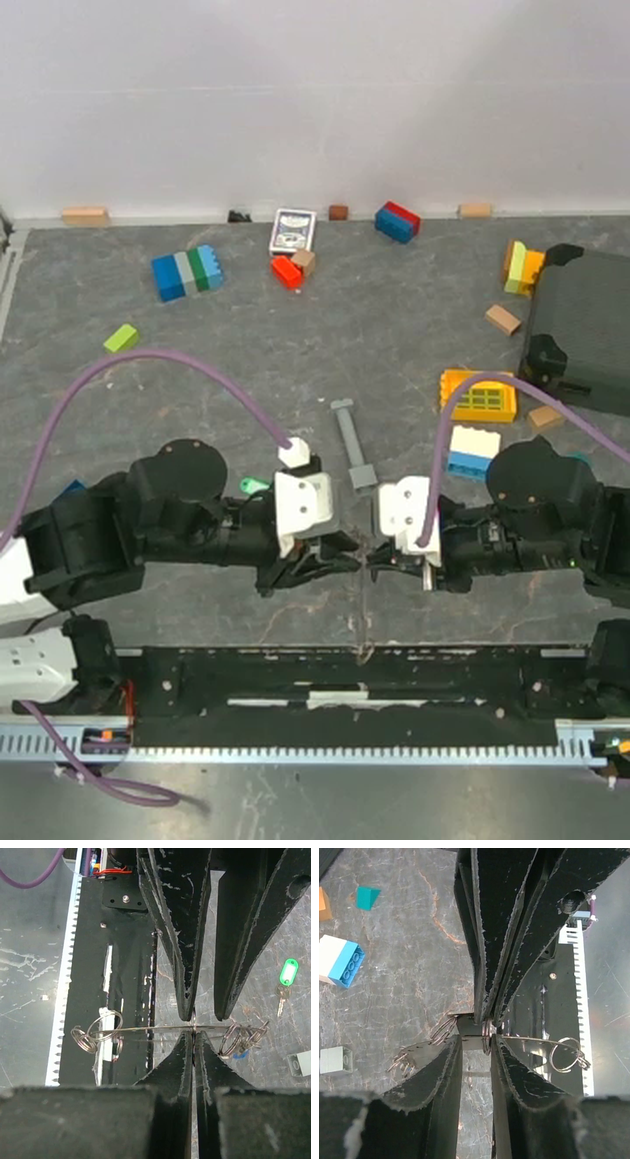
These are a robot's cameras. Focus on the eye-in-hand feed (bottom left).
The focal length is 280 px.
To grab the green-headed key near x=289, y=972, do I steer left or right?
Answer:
right
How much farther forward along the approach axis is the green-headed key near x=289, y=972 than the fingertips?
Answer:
approximately 9.4 in
